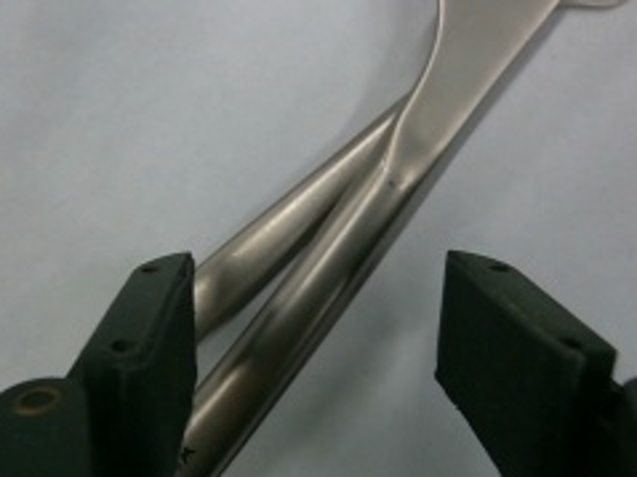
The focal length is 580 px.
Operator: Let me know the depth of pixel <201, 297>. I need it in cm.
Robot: About 11.7 centimetres from the camera.
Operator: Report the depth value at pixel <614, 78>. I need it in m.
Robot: About 0.119 metres from the camera.
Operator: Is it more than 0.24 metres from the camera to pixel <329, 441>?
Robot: Nope
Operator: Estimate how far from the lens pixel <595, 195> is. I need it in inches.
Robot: About 4.7 inches from the camera.
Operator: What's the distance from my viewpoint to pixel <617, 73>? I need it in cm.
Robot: Looks like 11.8 centimetres.
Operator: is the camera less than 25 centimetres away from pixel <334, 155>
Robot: Yep
